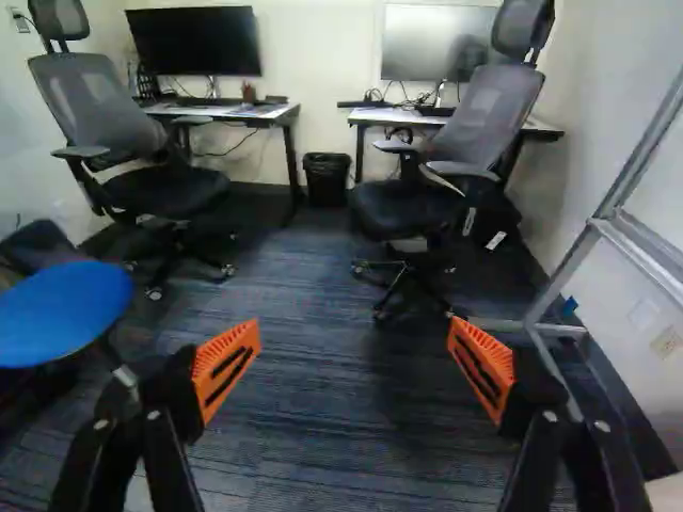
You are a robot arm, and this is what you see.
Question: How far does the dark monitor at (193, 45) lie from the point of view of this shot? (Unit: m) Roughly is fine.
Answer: 1.60 meters.

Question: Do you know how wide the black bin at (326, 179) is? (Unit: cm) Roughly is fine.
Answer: Looks like 32 centimeters.

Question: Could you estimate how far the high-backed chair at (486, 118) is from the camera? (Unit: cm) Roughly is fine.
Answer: About 94 centimeters from the camera.

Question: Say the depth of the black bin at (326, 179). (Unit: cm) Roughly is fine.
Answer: Roughly 208 centimeters from the viewpoint.

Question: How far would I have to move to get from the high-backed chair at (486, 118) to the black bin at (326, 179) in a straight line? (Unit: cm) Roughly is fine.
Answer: Close to 135 centimeters.

